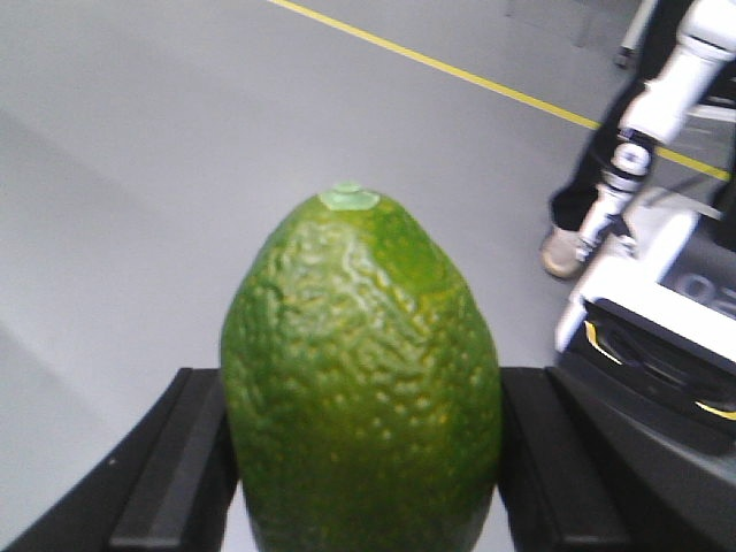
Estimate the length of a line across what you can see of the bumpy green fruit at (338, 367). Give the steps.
Real size ≈ 5.2 cm
Opposite edges: (222, 367), (498, 367)
Apparent size = 498 − 222 = 276 px
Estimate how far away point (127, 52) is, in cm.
233.2
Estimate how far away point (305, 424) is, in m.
0.094
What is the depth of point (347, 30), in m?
2.593
